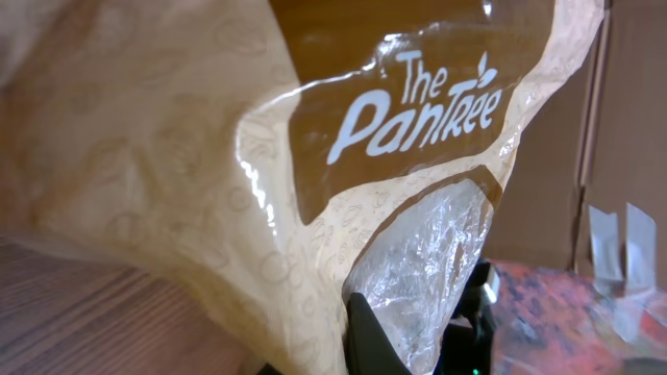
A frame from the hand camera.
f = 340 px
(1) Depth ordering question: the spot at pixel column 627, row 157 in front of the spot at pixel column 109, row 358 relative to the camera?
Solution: no
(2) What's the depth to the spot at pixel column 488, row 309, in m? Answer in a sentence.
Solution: The depth at the spot at pixel column 488, row 309 is 0.358 m.
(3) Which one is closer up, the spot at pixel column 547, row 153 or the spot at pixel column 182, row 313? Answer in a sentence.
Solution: Depth-wise, of the spot at pixel column 547, row 153 and the spot at pixel column 182, row 313, the nearer is the spot at pixel column 182, row 313.
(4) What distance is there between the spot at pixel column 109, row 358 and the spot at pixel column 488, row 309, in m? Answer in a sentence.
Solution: The direct distance between the spot at pixel column 109, row 358 and the spot at pixel column 488, row 309 works out to 0.362 m.
